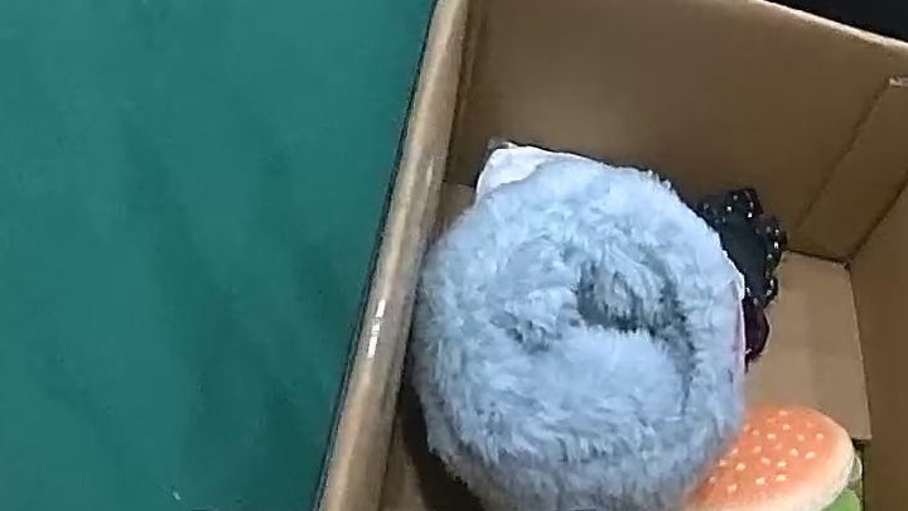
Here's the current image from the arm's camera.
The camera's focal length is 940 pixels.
### Which side of the grey-blue plush toy, left or right, should a spoon go if it must sit between the grey-blue plush toy and the plush hamburger in the picture?
(a) right
(b) left
a

### If you faced the camera, which of your ears, right or left, would be nearer to the plush hamburger?
(a) left
(b) right
a

